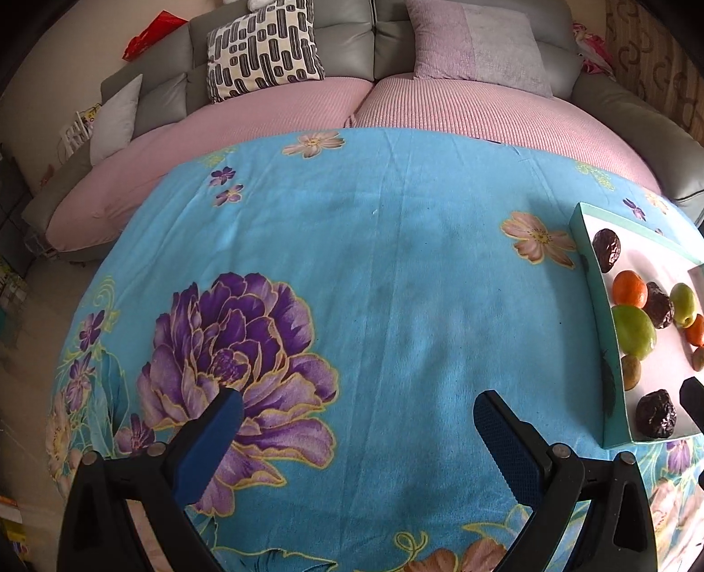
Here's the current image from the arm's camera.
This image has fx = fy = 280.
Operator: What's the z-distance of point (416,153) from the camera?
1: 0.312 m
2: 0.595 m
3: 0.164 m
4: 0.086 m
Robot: 1
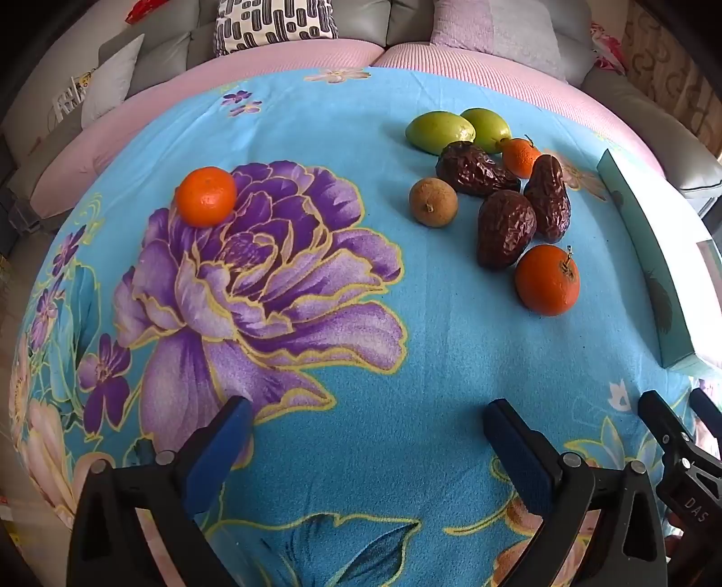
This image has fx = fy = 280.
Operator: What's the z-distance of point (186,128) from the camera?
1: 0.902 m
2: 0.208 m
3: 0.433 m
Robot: 2
